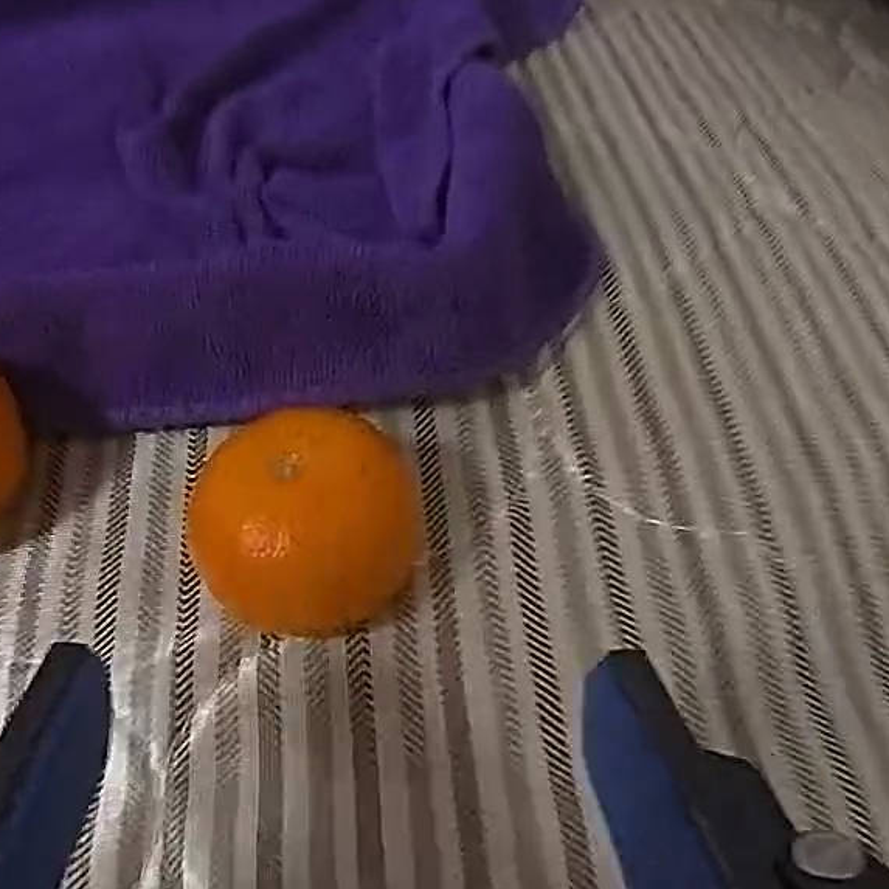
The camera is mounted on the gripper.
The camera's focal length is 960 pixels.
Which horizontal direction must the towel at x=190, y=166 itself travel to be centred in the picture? right
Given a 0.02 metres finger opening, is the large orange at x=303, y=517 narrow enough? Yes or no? no
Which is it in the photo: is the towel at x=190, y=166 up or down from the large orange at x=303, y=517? up
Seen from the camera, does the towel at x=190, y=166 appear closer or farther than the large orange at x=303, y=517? farther
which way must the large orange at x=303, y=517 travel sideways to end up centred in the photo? right
